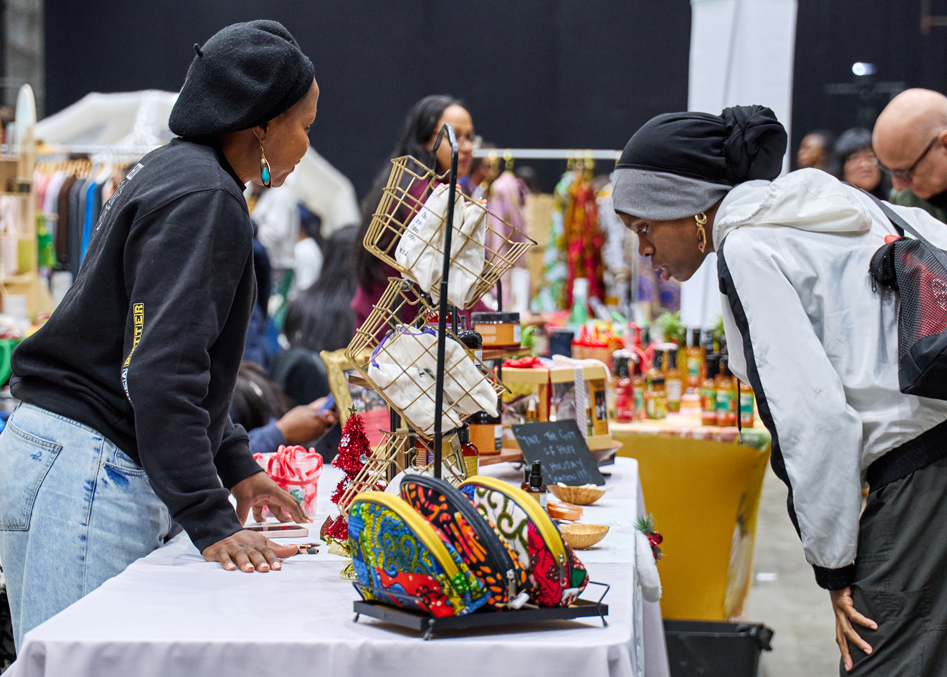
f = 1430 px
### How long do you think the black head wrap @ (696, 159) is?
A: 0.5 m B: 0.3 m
B

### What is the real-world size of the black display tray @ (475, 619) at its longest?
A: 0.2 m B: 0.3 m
B

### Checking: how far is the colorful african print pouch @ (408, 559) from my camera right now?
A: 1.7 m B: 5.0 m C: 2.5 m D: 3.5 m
A

